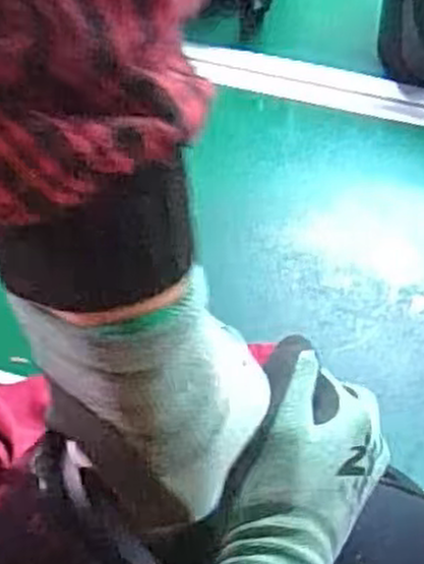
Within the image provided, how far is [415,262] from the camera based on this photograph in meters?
0.633

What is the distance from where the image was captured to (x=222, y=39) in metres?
0.780

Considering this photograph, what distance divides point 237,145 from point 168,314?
499 millimetres

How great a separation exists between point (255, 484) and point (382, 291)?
0.317m

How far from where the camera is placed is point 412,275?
62.8cm

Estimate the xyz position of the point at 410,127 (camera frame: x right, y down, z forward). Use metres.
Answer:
(0.175, -0.135, 0.718)

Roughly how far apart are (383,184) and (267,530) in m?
0.414

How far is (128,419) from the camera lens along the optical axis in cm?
25.4

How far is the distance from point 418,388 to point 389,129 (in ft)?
0.827

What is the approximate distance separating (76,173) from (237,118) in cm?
55.2

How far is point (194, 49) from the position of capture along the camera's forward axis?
0.777 meters

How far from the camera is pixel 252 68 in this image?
2.488ft

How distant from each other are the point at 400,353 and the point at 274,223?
0.498 feet

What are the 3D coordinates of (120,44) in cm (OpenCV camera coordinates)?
(-2.1, -5.4, 19.4)

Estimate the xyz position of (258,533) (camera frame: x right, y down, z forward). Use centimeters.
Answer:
(2.0, 10.6, 33.4)

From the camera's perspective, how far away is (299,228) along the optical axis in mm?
663

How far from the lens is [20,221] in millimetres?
206

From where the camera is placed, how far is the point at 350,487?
0.361 metres
